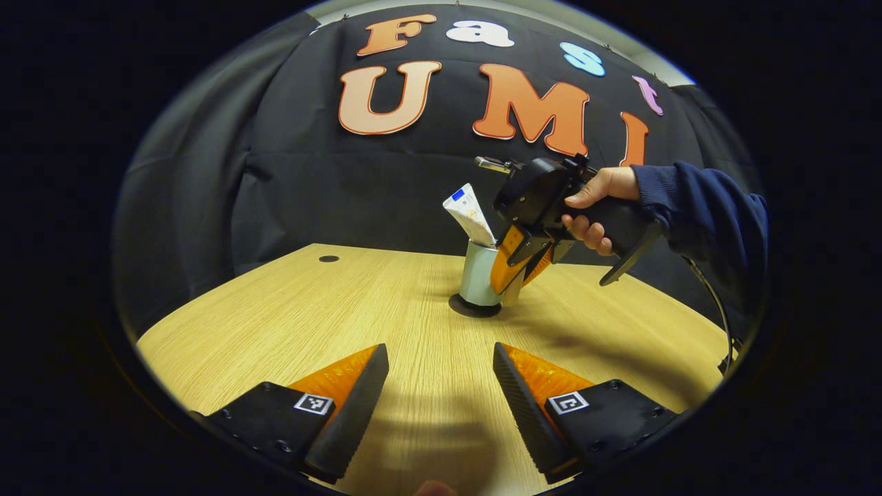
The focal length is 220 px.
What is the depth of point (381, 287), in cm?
43.5
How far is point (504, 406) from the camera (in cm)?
17.0
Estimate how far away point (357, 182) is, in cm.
61.5
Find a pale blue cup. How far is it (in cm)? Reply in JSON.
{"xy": [477, 278], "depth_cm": 34.7}
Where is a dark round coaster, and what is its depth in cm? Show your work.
Position in the image: (474, 308)
Opposite edges: (448, 301), (497, 314)
Size in pixels = sqrt((497 - 448)^2 + (314 - 301)^2) = 51 px
Actual size: about 9.3 cm
Distance = focal length * actual size / size in pixels = 220 * 9.3 / 51 = 40.1 cm
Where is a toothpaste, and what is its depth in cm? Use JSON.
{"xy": [468, 215], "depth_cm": 30.2}
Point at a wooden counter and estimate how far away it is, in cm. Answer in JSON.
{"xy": [386, 317], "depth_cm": 33.1}
